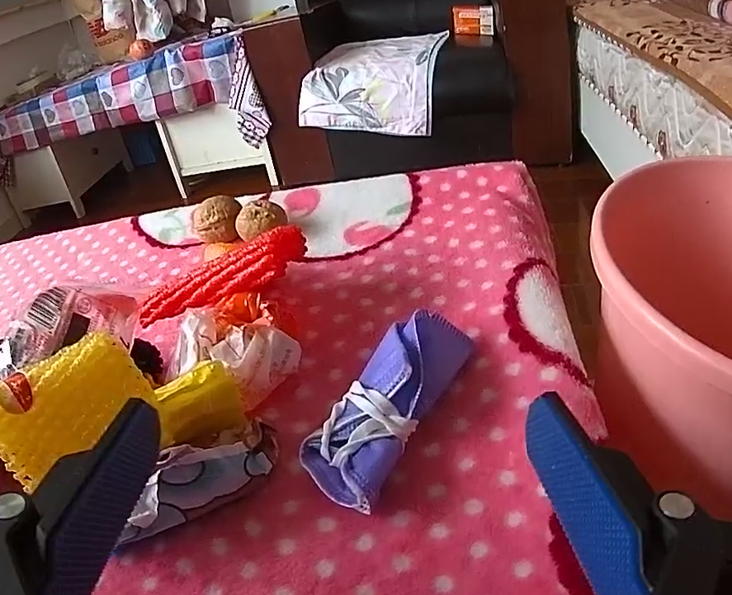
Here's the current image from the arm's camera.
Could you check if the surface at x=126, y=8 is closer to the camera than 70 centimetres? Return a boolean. False
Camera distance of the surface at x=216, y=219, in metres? 0.352 metres.
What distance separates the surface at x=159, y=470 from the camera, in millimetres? 172 millimetres.
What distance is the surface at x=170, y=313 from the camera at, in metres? 0.258 metres.
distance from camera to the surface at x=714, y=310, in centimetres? 32.7 centimetres.
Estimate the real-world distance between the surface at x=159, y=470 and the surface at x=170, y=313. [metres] 0.107 metres.
